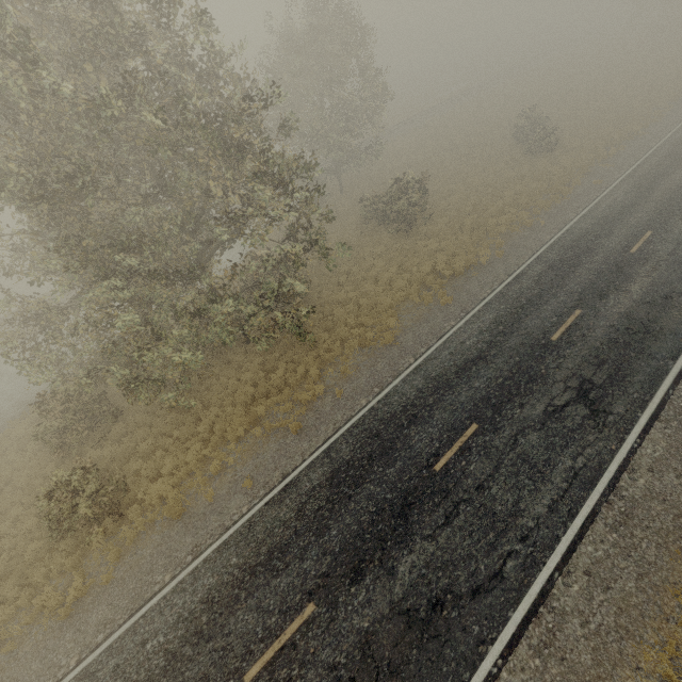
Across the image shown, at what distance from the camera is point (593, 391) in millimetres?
11766

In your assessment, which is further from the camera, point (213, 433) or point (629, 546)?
point (213, 433)

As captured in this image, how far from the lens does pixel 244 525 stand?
11.4m

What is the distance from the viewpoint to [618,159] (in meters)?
24.4

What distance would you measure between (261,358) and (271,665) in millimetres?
12014

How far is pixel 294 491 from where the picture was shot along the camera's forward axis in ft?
38.9

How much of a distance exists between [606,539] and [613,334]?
25.8 feet

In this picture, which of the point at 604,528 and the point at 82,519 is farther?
the point at 82,519

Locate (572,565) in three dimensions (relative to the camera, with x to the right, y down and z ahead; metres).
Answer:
(5.91, 5.72, 8.70)

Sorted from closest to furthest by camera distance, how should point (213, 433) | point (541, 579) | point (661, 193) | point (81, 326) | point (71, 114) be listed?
point (541, 579), point (71, 114), point (81, 326), point (213, 433), point (661, 193)

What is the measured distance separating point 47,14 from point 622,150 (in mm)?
33317

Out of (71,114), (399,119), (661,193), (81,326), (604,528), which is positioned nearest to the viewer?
(604,528)

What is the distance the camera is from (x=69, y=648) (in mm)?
10203

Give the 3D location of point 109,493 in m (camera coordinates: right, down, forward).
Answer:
(-8.84, 5.83, 13.00)

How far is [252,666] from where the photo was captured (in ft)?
28.2

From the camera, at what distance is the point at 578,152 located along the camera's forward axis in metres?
26.6

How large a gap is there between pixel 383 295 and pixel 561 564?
13739 millimetres

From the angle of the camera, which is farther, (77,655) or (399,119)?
(399,119)

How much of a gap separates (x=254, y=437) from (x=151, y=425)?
6.00 m

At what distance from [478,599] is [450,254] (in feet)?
56.0

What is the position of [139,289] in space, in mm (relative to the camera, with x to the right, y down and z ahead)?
(-7185, -1839, 12133)

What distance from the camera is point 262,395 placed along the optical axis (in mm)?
15961
